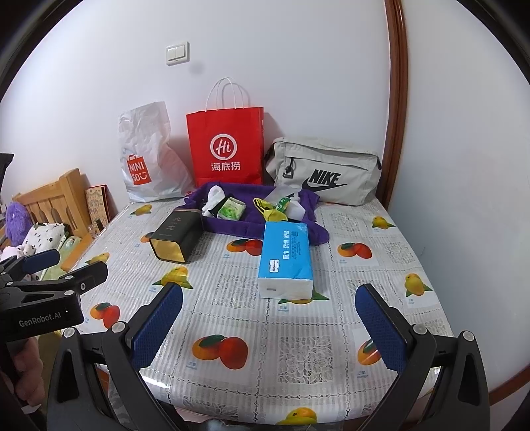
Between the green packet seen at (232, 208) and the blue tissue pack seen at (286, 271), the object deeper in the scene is the green packet.
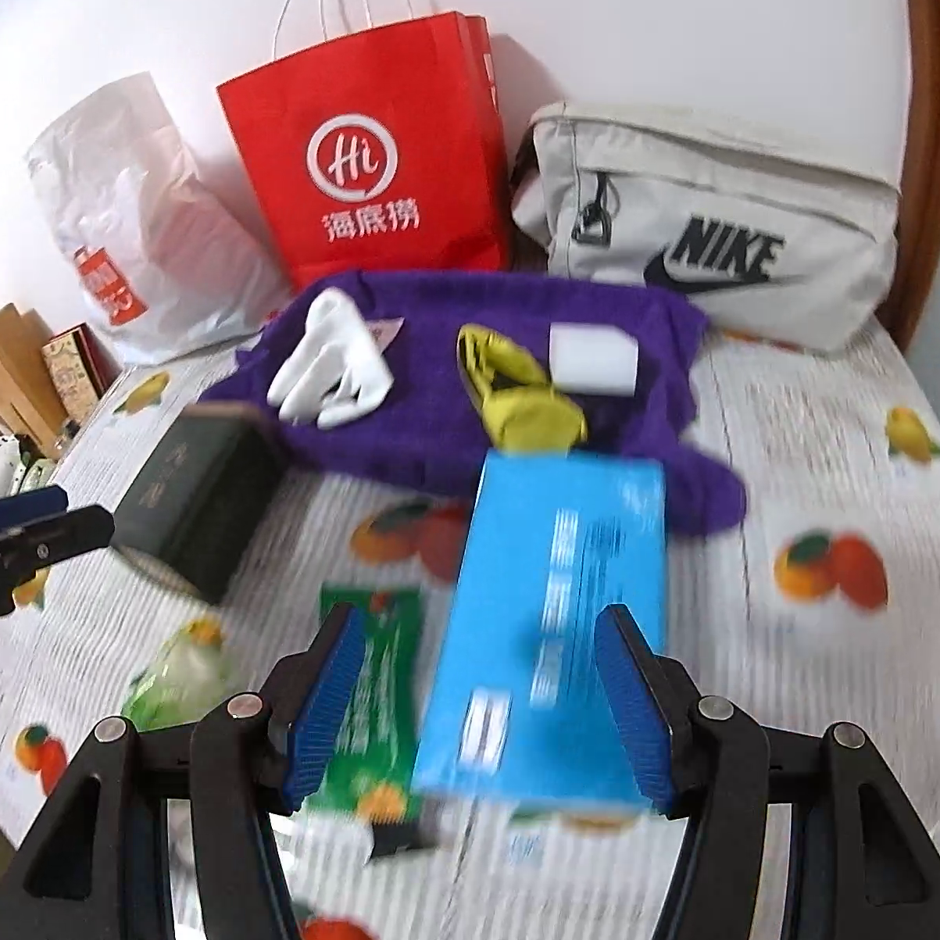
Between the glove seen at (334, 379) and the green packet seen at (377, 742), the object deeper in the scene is the glove.
